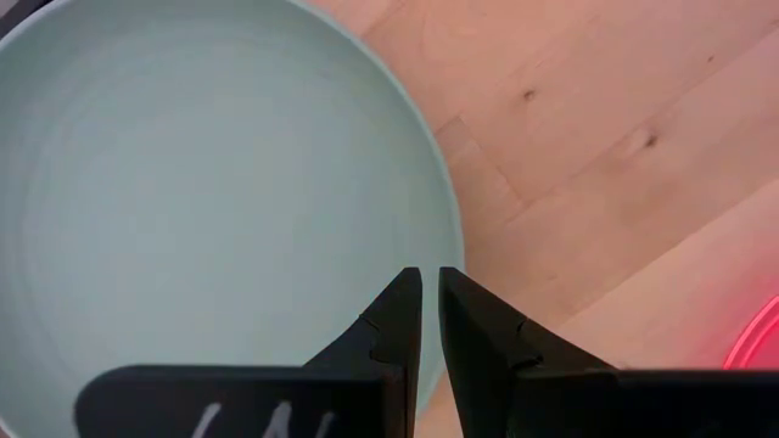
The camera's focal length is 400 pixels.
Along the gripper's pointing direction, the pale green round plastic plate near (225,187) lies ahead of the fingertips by 6.3 cm.
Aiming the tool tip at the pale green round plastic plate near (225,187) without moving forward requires 8.0 cm left and 1.3 cm up.
